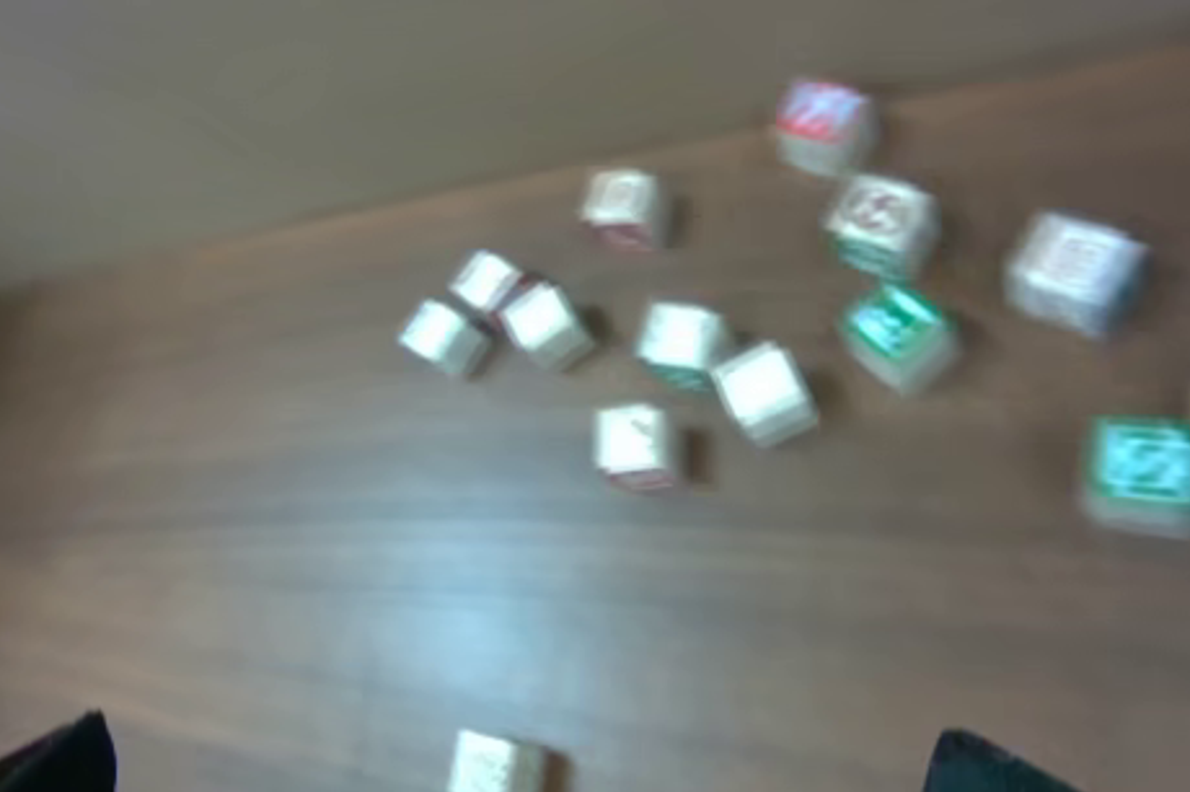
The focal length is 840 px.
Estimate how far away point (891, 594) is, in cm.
35.0
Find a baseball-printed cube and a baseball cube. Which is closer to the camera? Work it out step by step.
Baseball-printed cube: pixel (1144, 456), depth ≈ 29.6 cm
Baseball cube: pixel (898, 327), depth ≈ 35.7 cm
Depths: 29.6 < 35.7
Closer: baseball-printed cube
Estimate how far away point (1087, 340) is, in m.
0.345
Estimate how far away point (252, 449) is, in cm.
58.6
